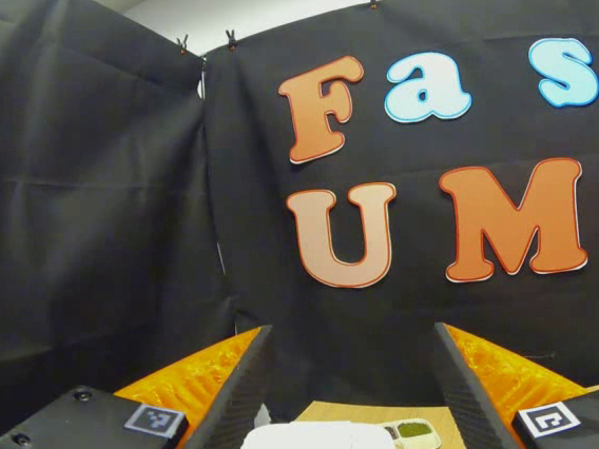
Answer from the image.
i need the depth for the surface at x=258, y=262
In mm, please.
Roughly 1093 millimetres.
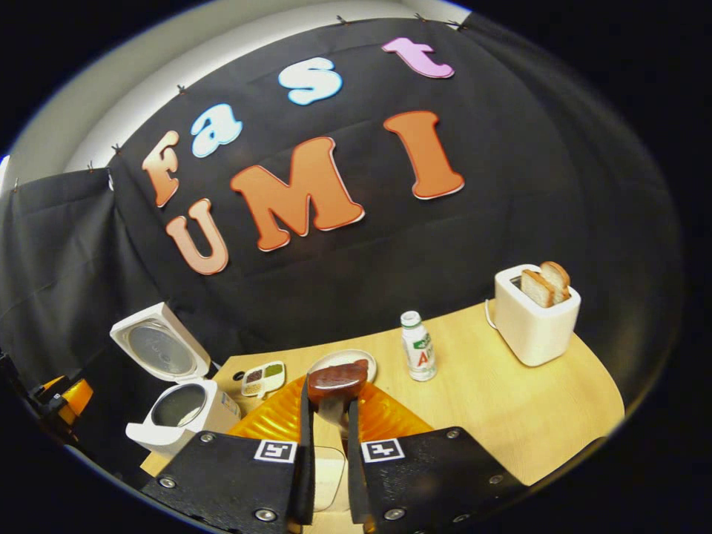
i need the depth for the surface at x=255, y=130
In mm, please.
Roughly 598 millimetres.
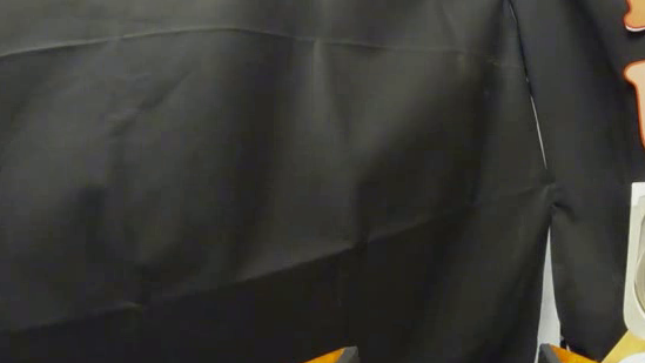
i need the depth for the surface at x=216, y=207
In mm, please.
Roughly 522 millimetres.
